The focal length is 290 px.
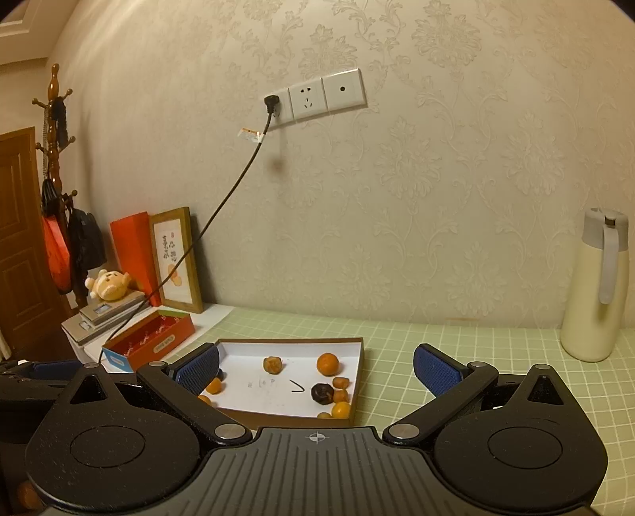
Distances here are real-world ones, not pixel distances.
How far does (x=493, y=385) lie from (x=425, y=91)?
1.889 ft

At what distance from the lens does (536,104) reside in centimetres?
37.3

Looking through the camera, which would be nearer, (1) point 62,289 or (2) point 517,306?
(2) point 517,306

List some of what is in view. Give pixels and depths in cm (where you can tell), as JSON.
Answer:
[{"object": "cream flask", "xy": [597, 286]}, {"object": "shallow brown box", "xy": [357, 349], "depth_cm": 56.3}, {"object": "brown fruit", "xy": [273, 364], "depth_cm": 55.4}]

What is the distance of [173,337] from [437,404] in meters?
0.78

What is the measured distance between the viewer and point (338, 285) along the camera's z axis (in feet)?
2.40

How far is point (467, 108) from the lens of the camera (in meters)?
0.45

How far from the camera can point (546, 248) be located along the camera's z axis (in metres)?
0.46

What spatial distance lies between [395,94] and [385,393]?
56.2 cm

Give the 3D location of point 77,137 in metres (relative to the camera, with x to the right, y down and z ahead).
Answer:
(-1.433, -0.819, 1.203)

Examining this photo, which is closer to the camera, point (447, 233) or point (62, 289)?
point (447, 233)

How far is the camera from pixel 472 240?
542 millimetres

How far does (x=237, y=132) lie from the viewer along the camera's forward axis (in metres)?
0.70

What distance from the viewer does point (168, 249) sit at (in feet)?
3.07

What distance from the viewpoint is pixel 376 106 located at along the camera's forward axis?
1.739 ft

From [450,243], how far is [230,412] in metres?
0.52

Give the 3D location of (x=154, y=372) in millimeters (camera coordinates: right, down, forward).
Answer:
(-53, 32, 82)

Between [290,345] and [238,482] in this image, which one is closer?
[238,482]
